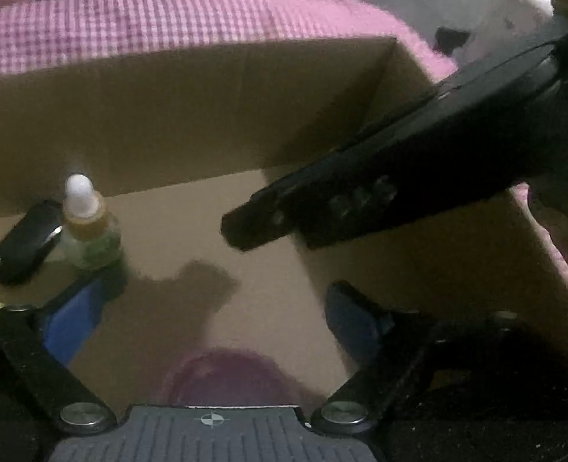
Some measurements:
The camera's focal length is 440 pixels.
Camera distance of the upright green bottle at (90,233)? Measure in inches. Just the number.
7.2

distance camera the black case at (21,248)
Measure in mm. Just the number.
223

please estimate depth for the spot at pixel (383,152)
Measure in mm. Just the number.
104

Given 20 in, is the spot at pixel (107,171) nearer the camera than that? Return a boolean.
True

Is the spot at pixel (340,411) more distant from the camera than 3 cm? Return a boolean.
True

